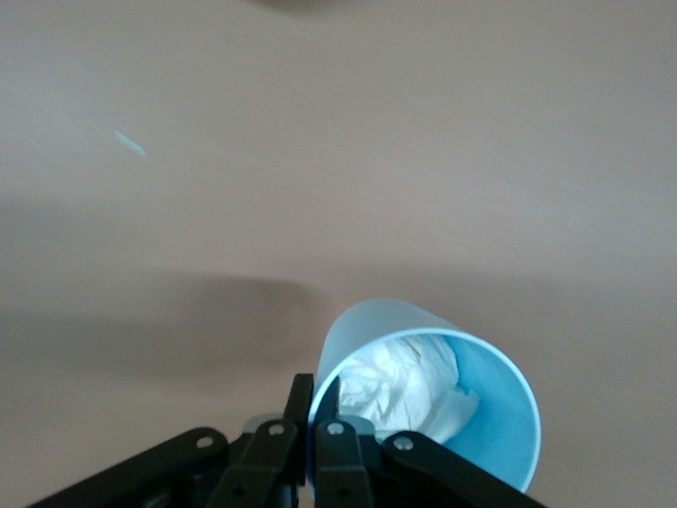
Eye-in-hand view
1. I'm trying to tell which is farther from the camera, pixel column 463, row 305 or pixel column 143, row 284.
pixel column 463, row 305
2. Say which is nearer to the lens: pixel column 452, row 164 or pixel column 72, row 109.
pixel column 72, row 109
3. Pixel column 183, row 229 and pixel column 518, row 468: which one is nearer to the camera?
pixel column 518, row 468
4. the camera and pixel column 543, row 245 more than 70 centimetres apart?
no
